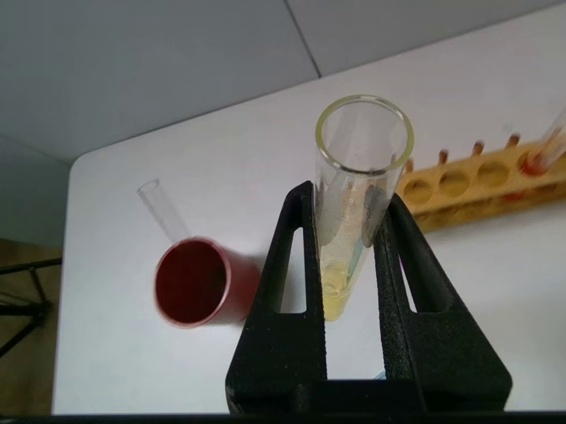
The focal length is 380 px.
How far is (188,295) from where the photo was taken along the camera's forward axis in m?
0.403

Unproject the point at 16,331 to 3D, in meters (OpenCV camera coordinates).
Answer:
(-1.050, 0.475, 1.583)

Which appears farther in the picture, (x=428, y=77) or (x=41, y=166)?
(x=41, y=166)

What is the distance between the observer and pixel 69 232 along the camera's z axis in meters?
0.555

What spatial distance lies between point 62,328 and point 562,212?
594 mm

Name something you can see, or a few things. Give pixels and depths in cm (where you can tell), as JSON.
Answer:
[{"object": "empty clear tube", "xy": [163, 209]}, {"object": "dark red cup", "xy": [194, 282], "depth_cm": 41.6}]

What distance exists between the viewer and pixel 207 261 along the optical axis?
414 millimetres

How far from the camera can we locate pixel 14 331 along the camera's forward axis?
5.210ft

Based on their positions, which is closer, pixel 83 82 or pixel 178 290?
pixel 178 290

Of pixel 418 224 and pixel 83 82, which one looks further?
pixel 83 82

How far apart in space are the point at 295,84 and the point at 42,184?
18.81 inches

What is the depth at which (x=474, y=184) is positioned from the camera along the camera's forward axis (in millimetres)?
293

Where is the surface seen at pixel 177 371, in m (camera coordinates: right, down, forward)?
(-0.117, 0.178, 0.434)

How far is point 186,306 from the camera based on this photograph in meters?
0.394

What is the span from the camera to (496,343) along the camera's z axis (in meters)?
0.331

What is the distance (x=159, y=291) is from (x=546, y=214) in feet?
1.234

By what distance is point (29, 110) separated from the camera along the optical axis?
479 mm

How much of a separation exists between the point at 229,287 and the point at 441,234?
0.215 m
